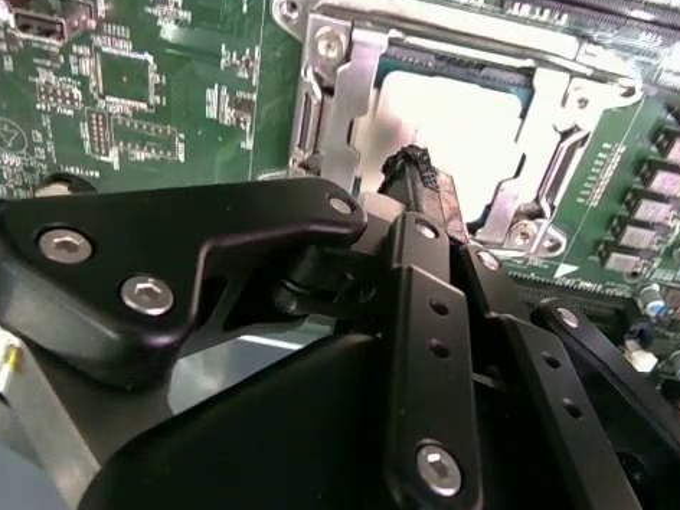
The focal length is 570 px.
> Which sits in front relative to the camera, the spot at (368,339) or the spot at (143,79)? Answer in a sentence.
The nearer one is the spot at (368,339).
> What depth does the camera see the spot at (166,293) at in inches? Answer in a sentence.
That's 3.0 in.
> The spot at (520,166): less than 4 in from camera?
Nope
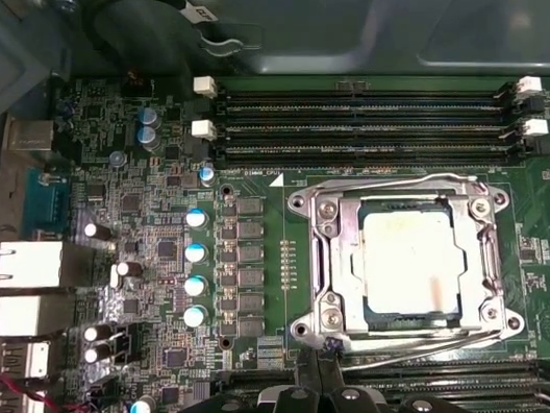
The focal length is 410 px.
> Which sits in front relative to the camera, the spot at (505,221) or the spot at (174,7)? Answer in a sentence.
The nearer one is the spot at (174,7).
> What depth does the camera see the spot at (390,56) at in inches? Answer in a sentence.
That's 7.4 in.
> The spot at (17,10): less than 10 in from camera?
Yep
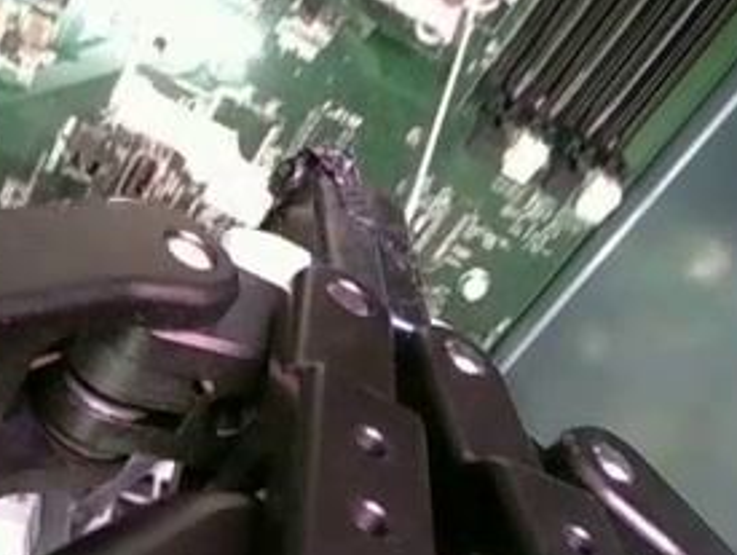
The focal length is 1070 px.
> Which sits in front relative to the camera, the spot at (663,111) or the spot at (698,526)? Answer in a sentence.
The nearer one is the spot at (698,526).
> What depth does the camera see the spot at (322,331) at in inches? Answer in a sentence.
That's 4.5 in.
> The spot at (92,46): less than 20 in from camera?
Yep
